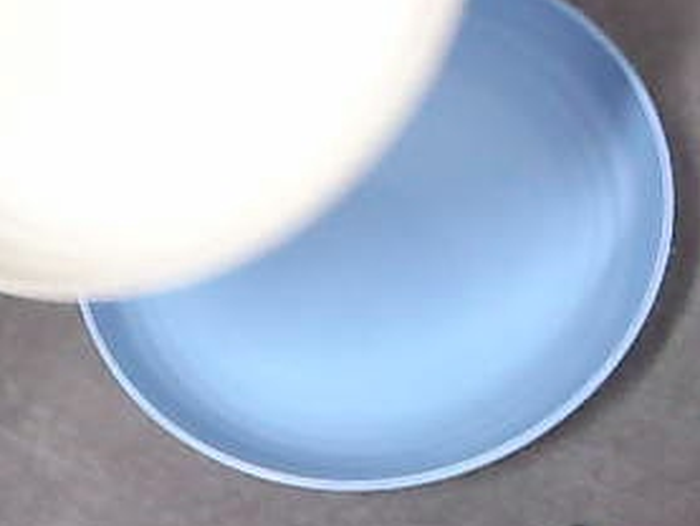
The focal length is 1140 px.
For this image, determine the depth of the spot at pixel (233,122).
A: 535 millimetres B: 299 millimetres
B
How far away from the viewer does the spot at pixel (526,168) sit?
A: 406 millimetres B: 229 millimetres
A
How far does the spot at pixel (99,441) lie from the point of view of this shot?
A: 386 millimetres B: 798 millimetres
A
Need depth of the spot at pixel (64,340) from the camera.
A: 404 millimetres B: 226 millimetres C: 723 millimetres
A
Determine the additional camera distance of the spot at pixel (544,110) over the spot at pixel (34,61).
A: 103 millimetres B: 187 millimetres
A
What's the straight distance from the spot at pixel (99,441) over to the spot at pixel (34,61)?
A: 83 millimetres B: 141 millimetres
B
